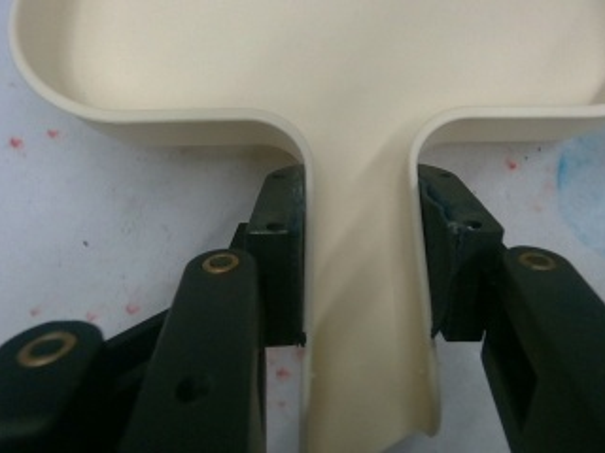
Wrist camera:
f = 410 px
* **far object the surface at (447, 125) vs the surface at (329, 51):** surface at (329, 51)
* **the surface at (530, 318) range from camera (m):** 0.059
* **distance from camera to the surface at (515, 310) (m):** 0.064
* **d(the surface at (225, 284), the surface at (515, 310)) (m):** 0.048
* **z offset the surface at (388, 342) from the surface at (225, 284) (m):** 0.024
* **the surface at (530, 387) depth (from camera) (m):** 0.064
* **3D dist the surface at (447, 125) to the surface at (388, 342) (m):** 0.052
